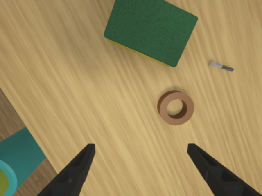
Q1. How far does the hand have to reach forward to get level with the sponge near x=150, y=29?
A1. About 9.6 cm.

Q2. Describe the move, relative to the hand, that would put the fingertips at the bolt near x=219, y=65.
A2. Right: 12.9 cm, then up: 5.8 cm, then forward: 12.4 cm.

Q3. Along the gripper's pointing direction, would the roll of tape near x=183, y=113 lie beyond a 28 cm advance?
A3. No.

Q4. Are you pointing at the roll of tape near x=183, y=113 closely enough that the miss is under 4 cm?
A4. No.

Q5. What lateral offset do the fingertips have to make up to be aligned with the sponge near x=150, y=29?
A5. Right: 1.8 cm.

